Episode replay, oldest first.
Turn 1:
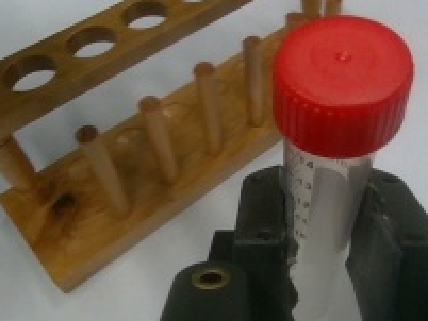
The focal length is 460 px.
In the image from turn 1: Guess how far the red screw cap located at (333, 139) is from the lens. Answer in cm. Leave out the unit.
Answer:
6.5
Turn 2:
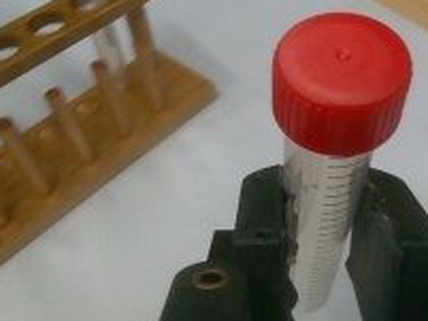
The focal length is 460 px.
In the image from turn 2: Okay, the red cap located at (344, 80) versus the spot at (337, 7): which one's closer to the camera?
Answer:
red cap located at (344, 80)
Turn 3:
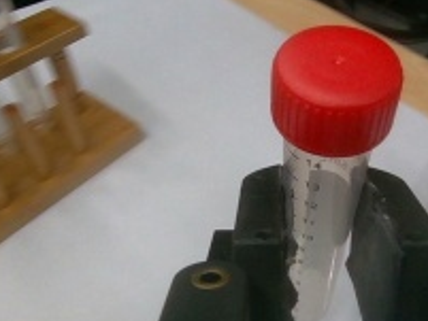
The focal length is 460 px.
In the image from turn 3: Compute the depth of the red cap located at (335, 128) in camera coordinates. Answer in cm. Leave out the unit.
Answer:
6.7
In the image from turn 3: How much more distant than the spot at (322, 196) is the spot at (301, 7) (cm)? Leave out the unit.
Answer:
44.6
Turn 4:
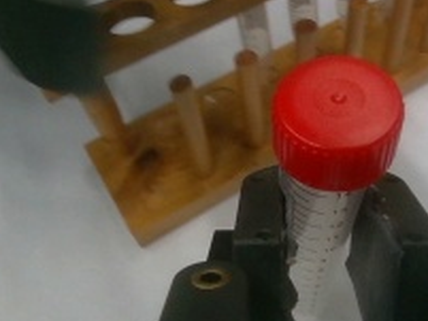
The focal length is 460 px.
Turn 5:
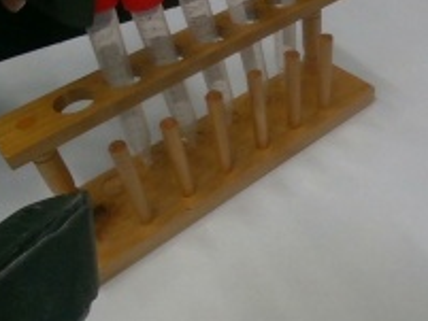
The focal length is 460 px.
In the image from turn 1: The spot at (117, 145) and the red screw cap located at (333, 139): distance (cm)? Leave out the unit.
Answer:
22.2
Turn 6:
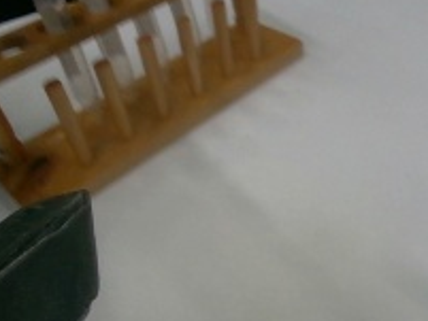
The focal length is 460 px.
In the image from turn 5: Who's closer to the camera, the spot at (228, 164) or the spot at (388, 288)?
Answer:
spot at (388, 288)
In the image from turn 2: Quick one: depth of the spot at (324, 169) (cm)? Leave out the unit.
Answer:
7.6
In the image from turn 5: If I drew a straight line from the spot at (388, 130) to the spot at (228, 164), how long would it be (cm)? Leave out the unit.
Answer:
12.3
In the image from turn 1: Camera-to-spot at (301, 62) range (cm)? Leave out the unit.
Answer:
6.4
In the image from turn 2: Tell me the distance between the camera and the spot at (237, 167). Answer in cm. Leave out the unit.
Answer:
30.6
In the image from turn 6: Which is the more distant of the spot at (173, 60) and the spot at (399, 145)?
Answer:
spot at (173, 60)
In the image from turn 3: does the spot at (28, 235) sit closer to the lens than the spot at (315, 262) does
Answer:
no
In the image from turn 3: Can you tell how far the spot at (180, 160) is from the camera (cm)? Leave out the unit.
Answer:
34.1
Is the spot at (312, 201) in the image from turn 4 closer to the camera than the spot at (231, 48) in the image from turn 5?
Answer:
yes
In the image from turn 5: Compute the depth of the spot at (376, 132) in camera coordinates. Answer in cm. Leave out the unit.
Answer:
32.6
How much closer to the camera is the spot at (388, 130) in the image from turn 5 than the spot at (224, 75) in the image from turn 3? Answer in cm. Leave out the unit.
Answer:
8.5
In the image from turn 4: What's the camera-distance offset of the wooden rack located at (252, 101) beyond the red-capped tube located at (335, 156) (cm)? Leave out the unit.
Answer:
14.5
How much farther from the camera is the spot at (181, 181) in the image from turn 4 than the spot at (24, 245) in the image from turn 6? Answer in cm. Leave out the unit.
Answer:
16.6
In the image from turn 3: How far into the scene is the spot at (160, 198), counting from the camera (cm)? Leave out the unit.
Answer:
31.7
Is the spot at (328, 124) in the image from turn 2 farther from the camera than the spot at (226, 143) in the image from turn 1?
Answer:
no
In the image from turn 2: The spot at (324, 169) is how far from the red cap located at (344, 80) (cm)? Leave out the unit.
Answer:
1.8
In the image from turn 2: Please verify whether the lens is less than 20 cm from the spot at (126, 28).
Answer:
no
